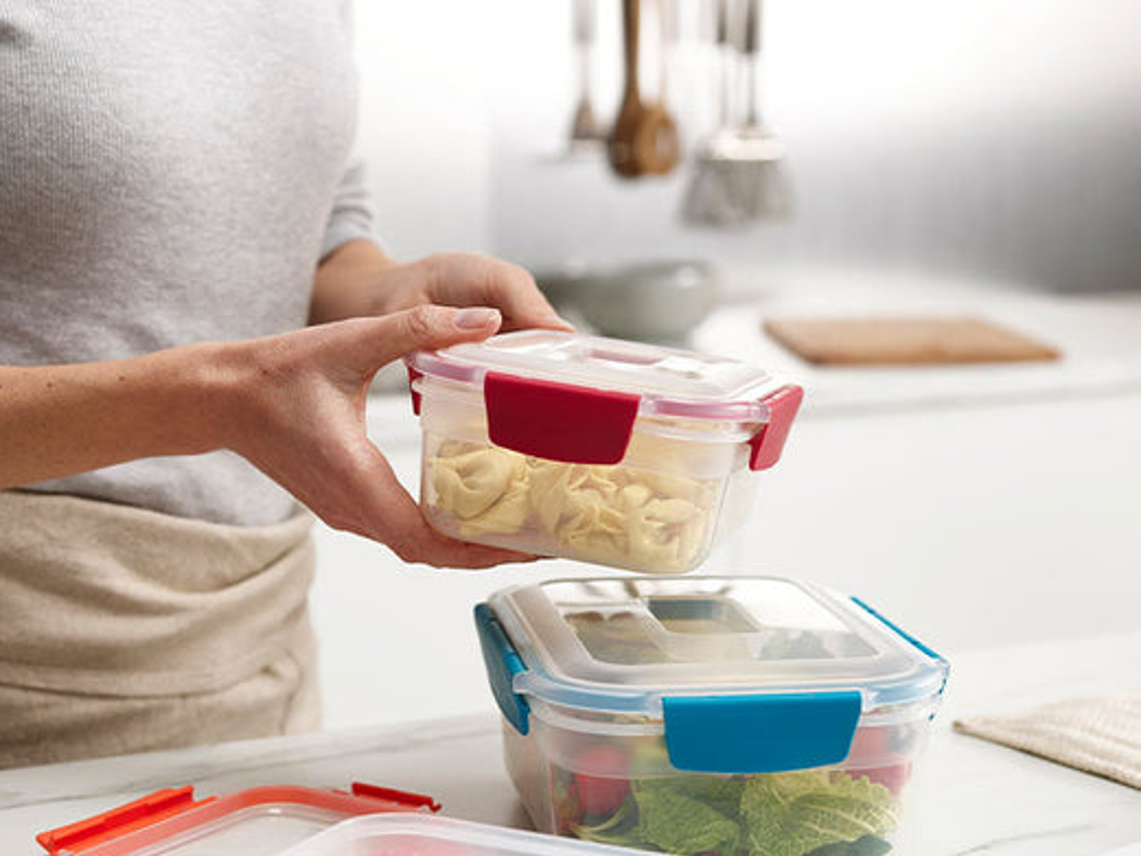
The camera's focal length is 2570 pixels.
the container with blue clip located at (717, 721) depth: 930 mm.
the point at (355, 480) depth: 1010 mm.
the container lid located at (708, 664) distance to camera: 956 mm.
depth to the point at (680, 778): 946 mm.
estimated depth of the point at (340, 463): 1009 mm.
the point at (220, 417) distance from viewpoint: 1031 mm.
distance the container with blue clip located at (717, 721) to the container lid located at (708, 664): 33 mm.
